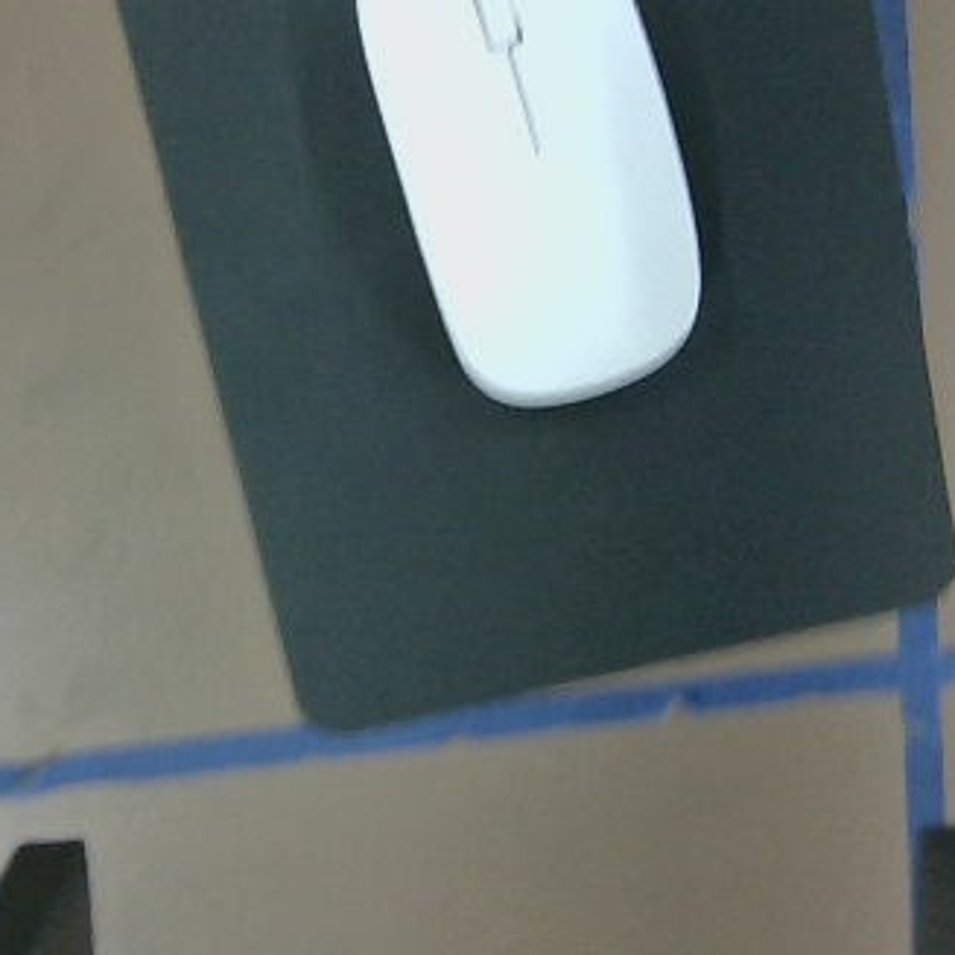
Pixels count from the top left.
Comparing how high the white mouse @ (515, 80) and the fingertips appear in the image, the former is higher.
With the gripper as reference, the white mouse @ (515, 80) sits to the right.
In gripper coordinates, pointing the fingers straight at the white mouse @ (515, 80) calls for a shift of 13 mm to the right and 105 mm up.
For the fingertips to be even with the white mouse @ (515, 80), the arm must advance 142 mm.
